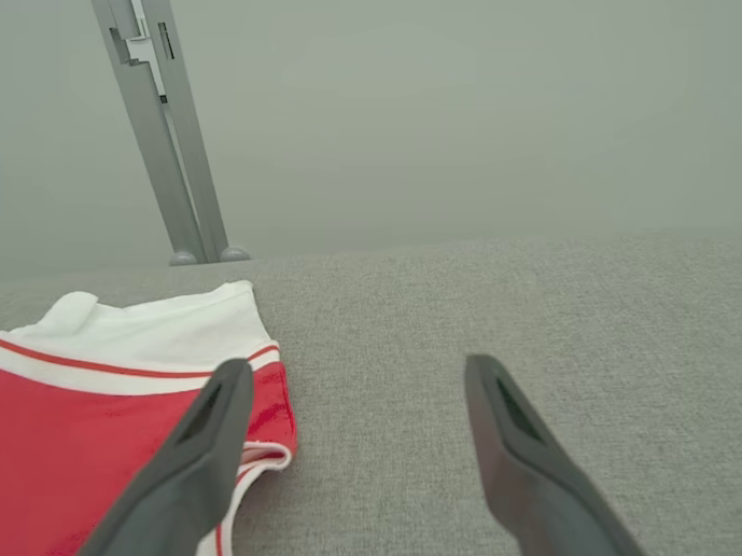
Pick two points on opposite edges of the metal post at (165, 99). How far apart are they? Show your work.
True span ≈ 7.7 cm
Endpoints: (127, 111), (190, 92)
Apparent span = √((190 − 127)² + (111 − 92)²) = 66 px
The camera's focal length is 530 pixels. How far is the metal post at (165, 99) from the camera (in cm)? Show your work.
Depth = focal length × true span ÷ apparent span = 530 × 7.7 ÷ 66 = 61.8 cm
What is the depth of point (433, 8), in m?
0.537
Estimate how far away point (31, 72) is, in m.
0.585
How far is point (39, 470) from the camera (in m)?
0.213
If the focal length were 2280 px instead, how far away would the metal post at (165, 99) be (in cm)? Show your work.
Depth = focal length × true span ÷ apparent span = 2280 × 7.7 ÷ 66 = 266.0 cm
